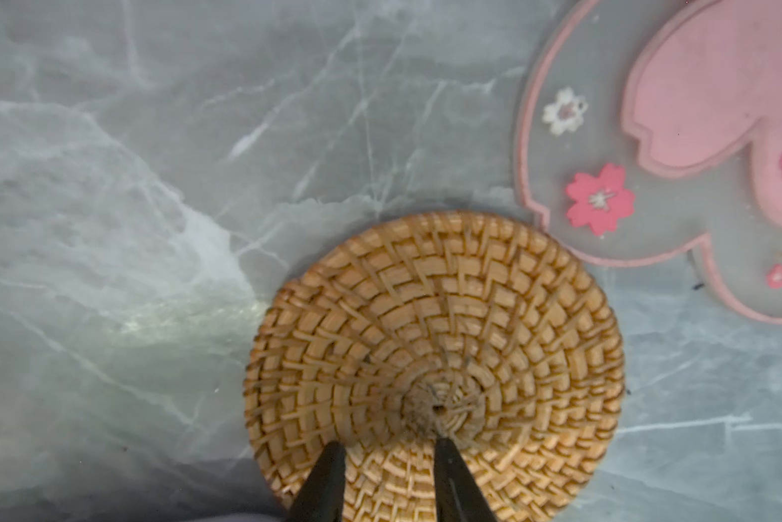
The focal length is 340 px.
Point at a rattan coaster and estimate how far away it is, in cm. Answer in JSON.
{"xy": [445, 328], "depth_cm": 8.9}
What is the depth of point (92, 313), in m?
0.088
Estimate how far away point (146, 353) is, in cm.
9.1
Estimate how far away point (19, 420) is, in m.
0.093
